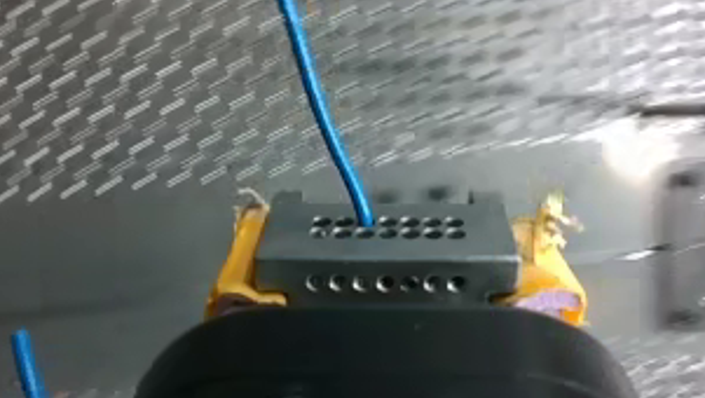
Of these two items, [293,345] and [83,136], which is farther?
[83,136]

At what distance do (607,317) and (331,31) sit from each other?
0.762 feet

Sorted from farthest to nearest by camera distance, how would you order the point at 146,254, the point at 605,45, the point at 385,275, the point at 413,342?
the point at 146,254, the point at 605,45, the point at 385,275, the point at 413,342

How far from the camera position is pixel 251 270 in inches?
4.79

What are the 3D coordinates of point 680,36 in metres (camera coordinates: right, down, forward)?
(0.185, -0.092, 0.388)

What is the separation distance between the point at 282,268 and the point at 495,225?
0.123 feet

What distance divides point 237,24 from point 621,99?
0.22 m

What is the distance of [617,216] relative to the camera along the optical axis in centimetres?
40.3

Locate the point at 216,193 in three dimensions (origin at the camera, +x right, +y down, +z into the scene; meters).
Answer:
(-0.079, -0.003, 0.410)

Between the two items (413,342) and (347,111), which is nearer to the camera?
(413,342)

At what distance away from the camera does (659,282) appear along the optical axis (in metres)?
0.41

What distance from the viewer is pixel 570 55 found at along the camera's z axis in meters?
0.39

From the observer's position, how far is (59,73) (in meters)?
0.41

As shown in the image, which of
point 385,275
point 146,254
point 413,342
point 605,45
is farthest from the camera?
point 146,254

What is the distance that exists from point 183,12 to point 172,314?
17.5 centimetres

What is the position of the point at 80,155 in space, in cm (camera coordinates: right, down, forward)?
(-15.6, -2.5, 41.1)

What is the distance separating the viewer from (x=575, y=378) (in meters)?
0.08

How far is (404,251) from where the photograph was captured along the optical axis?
11.6cm

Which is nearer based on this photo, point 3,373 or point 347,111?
point 347,111

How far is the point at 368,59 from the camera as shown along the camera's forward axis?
39.7cm

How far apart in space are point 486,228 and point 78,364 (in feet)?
1.21

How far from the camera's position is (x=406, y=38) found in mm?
394

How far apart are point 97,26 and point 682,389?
40.1 cm
